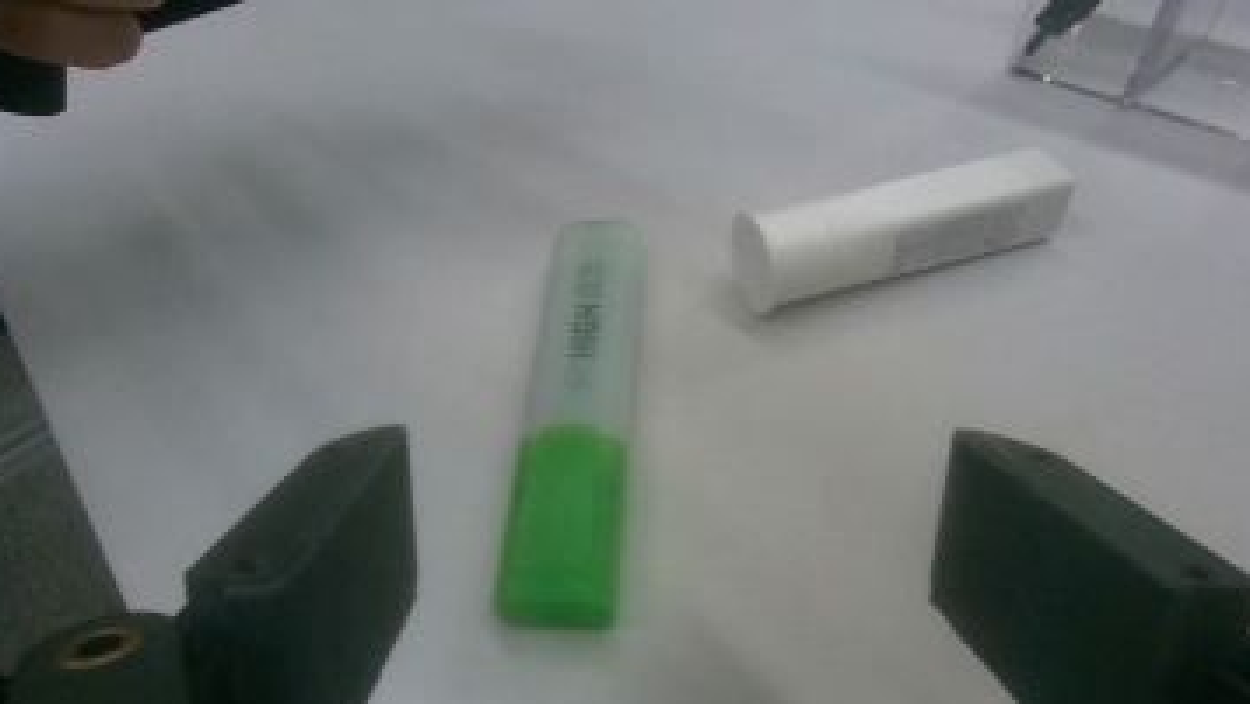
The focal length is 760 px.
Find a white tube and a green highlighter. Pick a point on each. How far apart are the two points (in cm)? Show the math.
White tube: at (954, 215), depth ~ 19.5 cm
Green highlighter: at (561, 541), depth ~ 15.0 cm
Difference across the image ~ 12.5 cm
Depth difference = 19.5 - 15.0 = 4.5 cm
Distance = sqrt(difference across the image**2 + depth difference**2) = sqrt(12.5**2 + 4.5**2) = 13.3 cm
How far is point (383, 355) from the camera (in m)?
0.210
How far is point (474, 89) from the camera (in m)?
0.305
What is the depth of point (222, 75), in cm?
33.7
